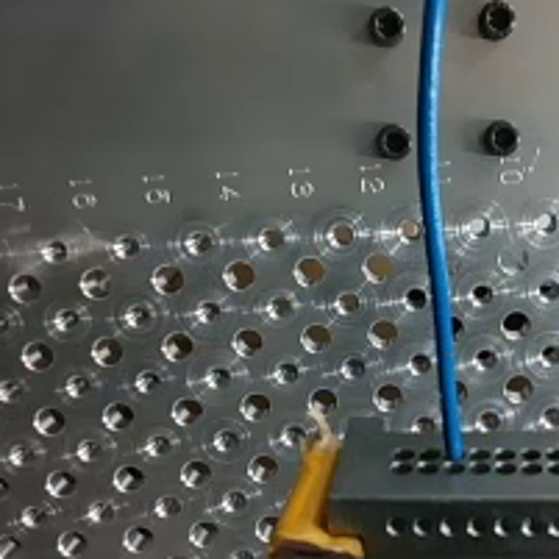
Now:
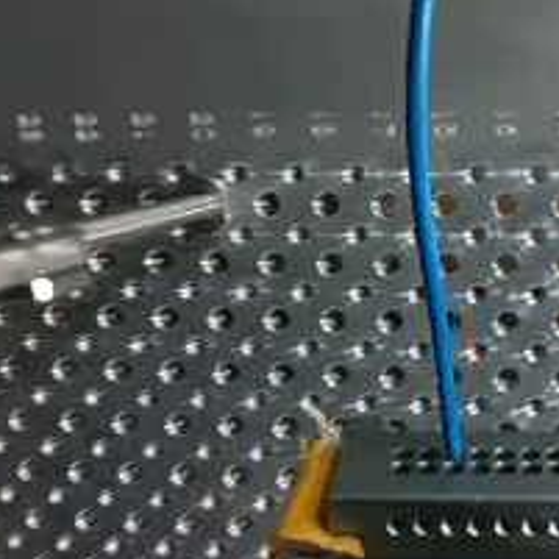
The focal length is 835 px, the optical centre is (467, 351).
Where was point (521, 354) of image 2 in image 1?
[210, 444]
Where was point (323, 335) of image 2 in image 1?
out of view
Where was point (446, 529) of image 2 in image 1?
moved
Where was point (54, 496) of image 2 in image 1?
out of view
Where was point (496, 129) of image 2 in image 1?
[143, 197]
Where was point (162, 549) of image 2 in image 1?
out of view
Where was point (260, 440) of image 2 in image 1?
out of view
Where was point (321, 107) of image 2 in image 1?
out of view
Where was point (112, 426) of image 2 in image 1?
out of view
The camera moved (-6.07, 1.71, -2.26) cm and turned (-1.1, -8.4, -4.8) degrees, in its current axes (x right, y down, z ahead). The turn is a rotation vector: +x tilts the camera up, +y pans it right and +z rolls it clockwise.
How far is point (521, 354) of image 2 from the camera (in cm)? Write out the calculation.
In image 1: (210, 444)
Lens distortion: small
Without the rotation = (210, 444) rotated by (1.1, 8.4, 4.8) degrees = (333, 409)
Shift in x = 333 - 521 = -188 px
Pixels from centre = 333 - 467 = -134 px
Depth = (focal length × move right - pixels from centre × move ahead) / shift = (835 × (-6.07) - (-134) × (-2.26)) / (-188) = (-5068.45 - 302.84) / (-188) = -5371.29 / (-188) = 28.6 cm
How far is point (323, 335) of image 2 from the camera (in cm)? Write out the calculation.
In image 1: out of view, so can't triangulate
Depth ≈ 29.1 cm
